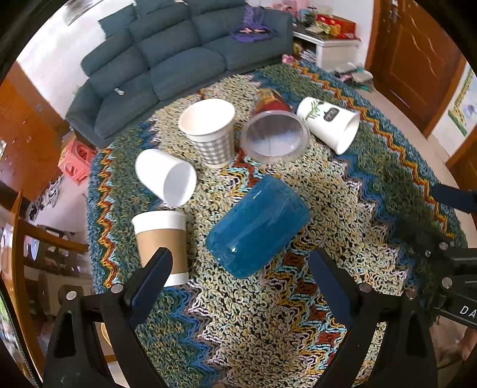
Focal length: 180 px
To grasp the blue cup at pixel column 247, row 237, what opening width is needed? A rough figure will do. 66 mm
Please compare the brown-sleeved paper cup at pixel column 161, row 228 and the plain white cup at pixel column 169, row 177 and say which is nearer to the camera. the brown-sleeved paper cup
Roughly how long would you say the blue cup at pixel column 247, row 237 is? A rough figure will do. 99 mm
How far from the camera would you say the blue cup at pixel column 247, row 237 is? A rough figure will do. 170 mm
